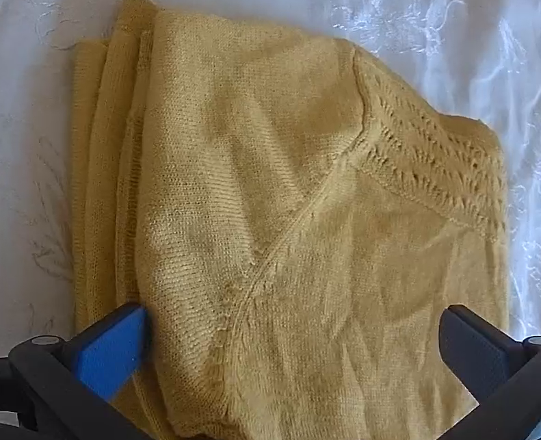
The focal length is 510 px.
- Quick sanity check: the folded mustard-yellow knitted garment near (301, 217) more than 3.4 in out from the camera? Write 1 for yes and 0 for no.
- 1
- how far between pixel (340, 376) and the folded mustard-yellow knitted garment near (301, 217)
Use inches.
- 2.5 in.
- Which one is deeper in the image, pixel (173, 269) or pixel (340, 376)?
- Pixel (340, 376).
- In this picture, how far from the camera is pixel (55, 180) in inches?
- 6.5 in.
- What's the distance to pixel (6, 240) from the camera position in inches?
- 6.0 in.
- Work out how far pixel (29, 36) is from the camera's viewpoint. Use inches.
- 6.6 in.
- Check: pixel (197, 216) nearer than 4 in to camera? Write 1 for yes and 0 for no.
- 0
